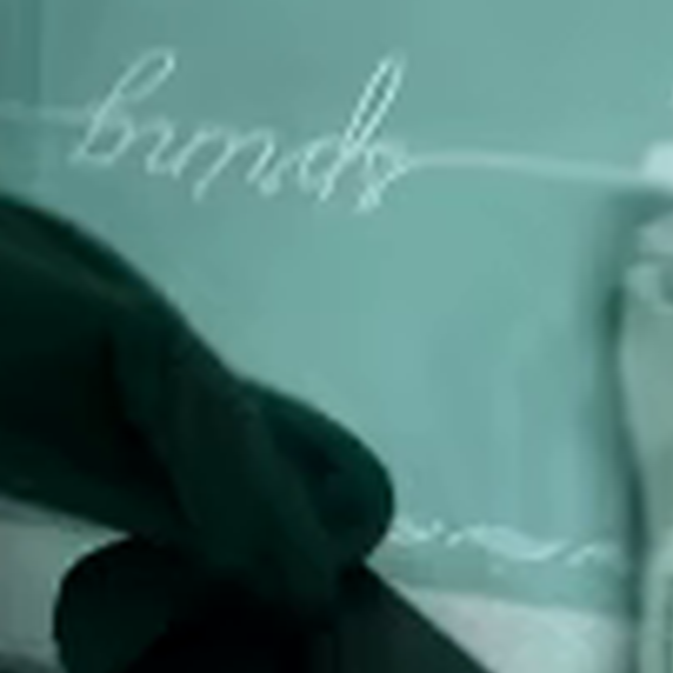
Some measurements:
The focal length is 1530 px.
| pixel x=409, y=369 range from camera | 44.4cm |
| direct distance pixel x=316, y=69–pixel x=96, y=176 | 7.2cm |
| direct distance pixel x=256, y=123–pixel x=409, y=369 | 8.4cm |
| pixel x=83, y=156 to pixel x=209, y=36 dist | 5.1cm |
| camera depth of pixel x=256, y=123 | 43.1cm |
| pixel x=96, y=176 depth from viewpoint | 44.1cm |
| pixel x=316, y=69 distance to camera | 42.5cm |
